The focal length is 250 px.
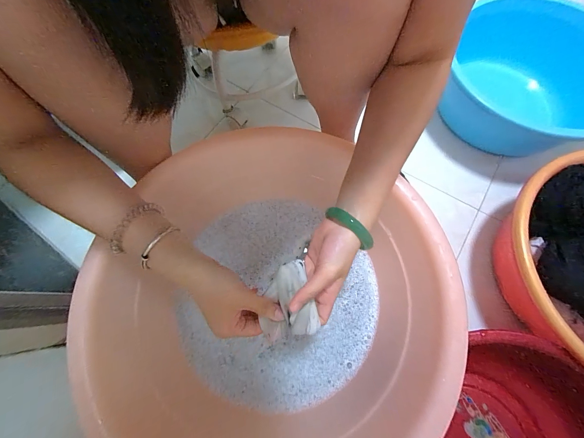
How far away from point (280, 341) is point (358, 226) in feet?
0.814

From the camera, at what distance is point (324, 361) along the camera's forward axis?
1.328 feet

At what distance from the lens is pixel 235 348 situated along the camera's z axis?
16.18 inches

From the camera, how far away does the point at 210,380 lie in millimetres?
397

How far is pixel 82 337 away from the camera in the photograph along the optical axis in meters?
0.288

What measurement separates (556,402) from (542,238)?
0.246 metres

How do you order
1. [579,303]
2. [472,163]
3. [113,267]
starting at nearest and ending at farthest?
[113,267]
[579,303]
[472,163]

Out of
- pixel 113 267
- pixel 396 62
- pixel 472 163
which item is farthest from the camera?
pixel 472 163

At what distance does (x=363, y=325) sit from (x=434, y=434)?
175 millimetres

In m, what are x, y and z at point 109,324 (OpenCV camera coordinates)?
(-0.229, 0.132, 0.316)

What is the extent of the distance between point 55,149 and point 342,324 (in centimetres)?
43.4

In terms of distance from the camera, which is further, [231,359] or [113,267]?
[231,359]

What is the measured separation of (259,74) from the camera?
714mm

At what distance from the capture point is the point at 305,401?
1.272 ft

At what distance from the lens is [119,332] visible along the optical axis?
1.070 feet

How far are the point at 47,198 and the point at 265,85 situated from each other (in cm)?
62.0

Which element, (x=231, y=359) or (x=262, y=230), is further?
(x=262, y=230)

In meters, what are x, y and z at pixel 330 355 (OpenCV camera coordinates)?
(0.062, 0.222, 0.408)

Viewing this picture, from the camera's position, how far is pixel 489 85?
26.16 inches

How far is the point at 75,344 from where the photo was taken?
285 mm

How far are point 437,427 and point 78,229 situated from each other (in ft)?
2.311

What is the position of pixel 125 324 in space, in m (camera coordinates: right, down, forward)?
(-0.223, 0.141, 0.338)
